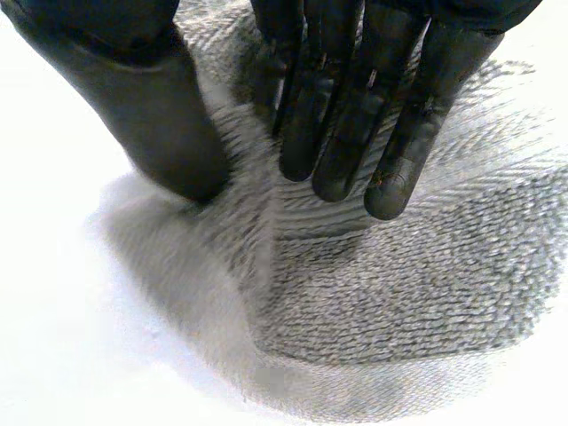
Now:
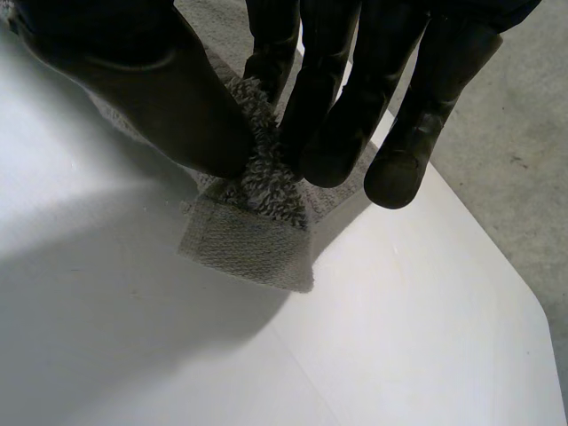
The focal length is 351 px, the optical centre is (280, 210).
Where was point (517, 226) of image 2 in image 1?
out of view
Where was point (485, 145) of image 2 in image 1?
out of view
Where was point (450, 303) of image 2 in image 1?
out of view
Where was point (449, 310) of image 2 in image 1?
out of view
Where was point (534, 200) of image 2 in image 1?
out of view
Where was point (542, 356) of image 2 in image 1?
out of view
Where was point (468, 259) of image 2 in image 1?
out of view
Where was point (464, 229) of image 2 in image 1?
out of view
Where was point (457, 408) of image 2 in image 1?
out of view
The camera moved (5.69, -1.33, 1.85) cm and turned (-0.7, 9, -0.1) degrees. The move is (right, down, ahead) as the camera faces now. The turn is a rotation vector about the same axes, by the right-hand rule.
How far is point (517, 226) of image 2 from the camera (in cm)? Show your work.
In image 1: out of view, so can't triangulate
Depth ≈ 58.9 cm
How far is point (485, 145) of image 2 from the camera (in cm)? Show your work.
In image 1: out of view, so can't triangulate
Depth ≈ 58.2 cm
